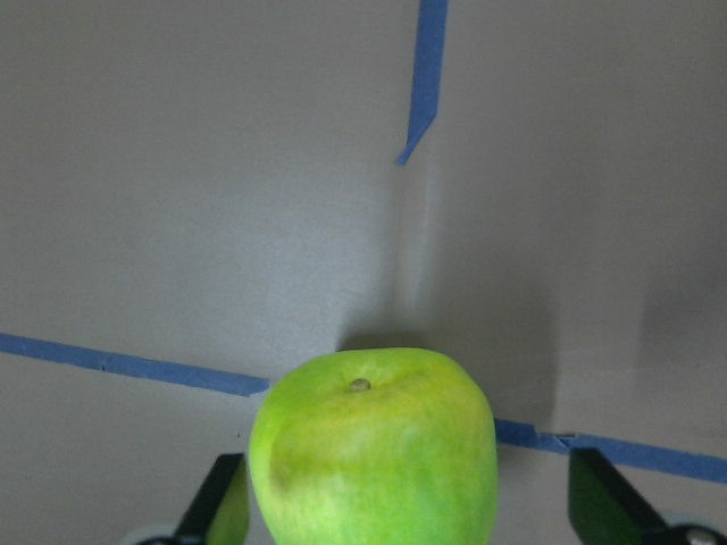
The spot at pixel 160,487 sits 10.0 inches from the camera.
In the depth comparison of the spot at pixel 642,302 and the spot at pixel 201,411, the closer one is the spot at pixel 642,302.
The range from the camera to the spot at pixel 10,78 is 9.2 inches.
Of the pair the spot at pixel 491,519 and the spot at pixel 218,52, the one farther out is the spot at pixel 218,52.
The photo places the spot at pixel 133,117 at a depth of 8.7 inches.
